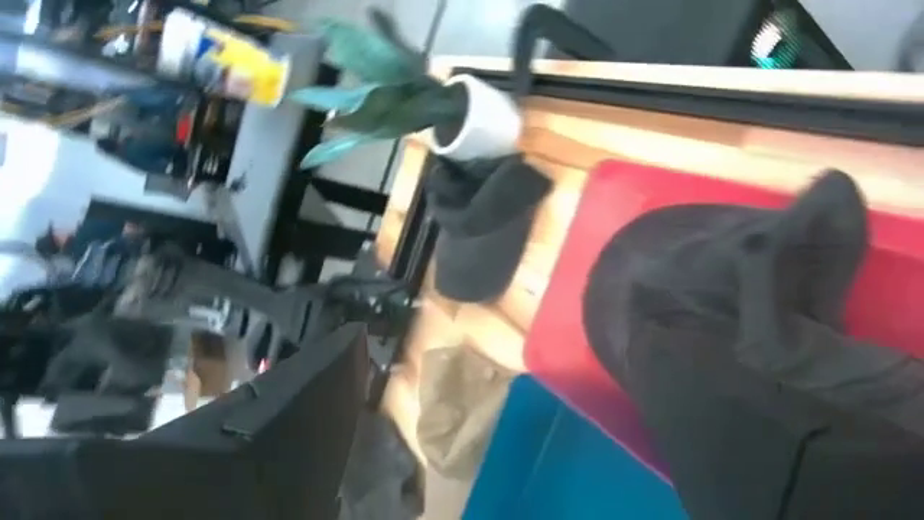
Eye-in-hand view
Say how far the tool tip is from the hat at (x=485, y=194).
My estimate: 40 cm.
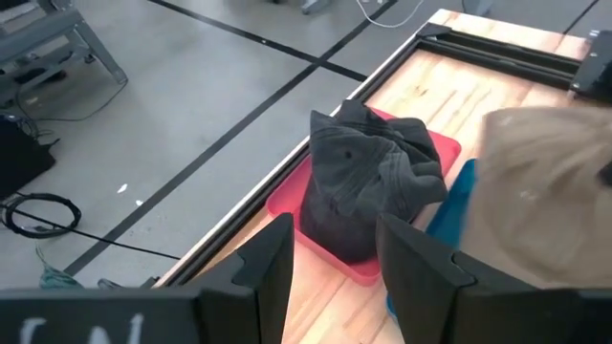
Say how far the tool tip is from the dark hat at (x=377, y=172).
My estimate: 30 cm.
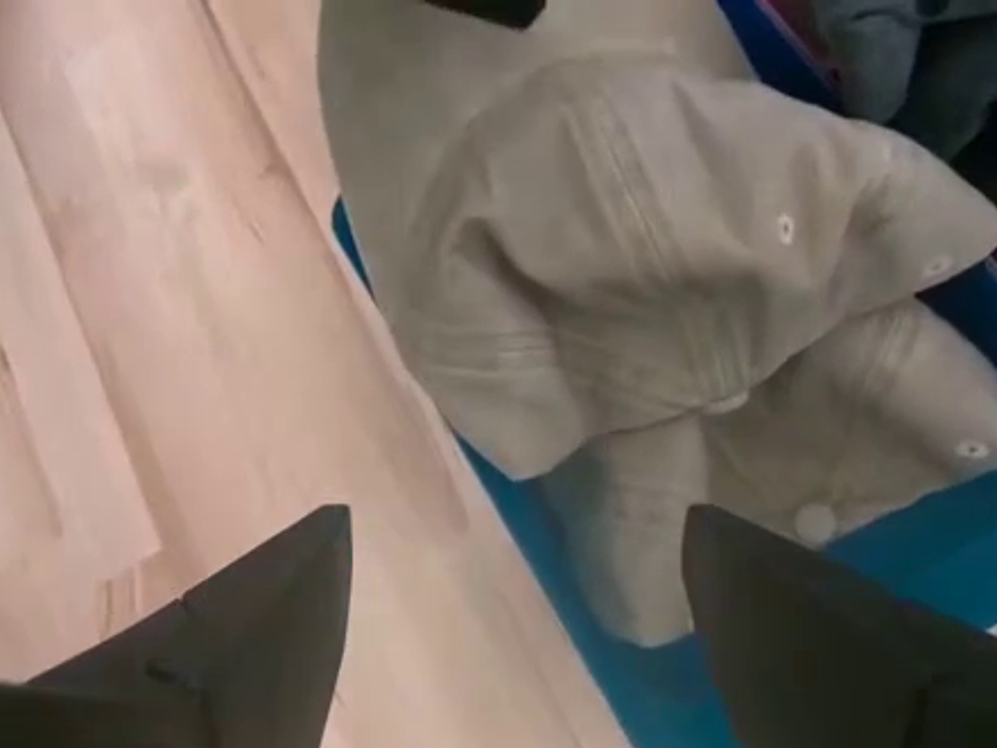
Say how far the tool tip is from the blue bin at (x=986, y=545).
My estimate: 26 cm.
